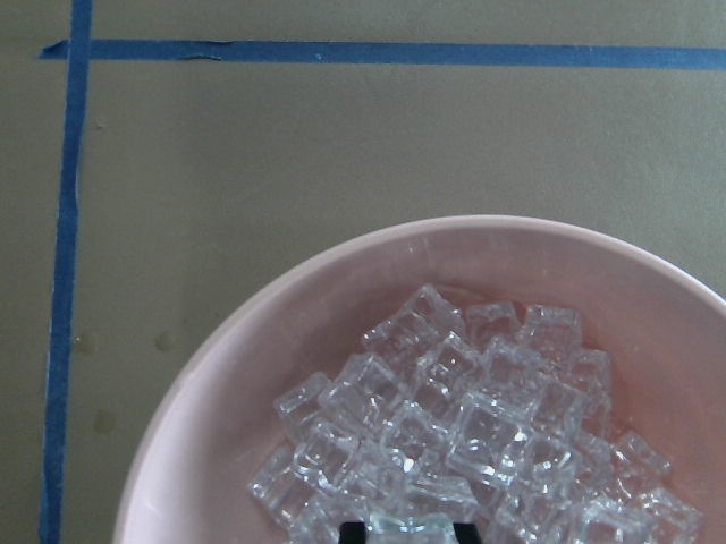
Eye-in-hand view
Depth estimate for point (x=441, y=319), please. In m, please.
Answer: 0.201 m
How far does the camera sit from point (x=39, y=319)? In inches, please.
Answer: 9.6 in
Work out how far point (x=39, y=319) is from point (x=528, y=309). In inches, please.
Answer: 8.6 in
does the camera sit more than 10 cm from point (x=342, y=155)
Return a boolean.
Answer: true
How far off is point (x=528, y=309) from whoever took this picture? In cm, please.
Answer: 20.1 cm
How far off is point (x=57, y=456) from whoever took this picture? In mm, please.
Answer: 239 mm
